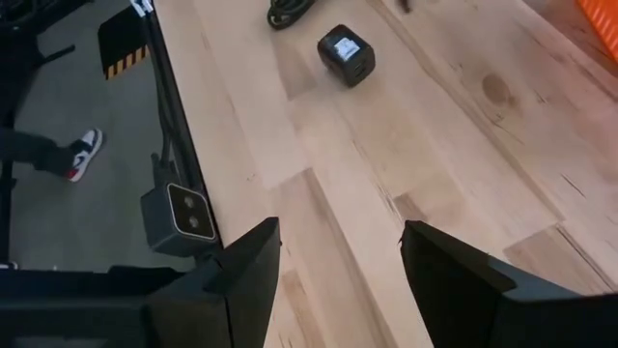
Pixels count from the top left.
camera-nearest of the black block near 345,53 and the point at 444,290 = The point at 444,290.
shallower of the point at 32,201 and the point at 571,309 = The point at 571,309.
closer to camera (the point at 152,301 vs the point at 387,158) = The point at 152,301.
